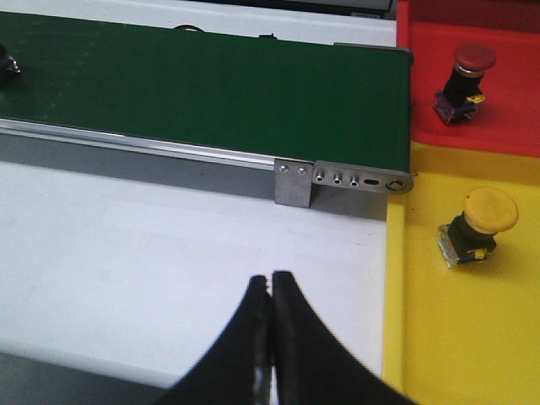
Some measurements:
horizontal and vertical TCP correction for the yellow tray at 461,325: 15.0 cm right / 14.4 cm down.
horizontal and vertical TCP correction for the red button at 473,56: 18.9 cm right / 5.2 cm up.
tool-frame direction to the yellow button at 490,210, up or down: Down.
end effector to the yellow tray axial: 17.8 cm.
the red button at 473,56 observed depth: 39.4 cm.
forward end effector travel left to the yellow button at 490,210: 18.3 cm.
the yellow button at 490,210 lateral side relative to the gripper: Right.
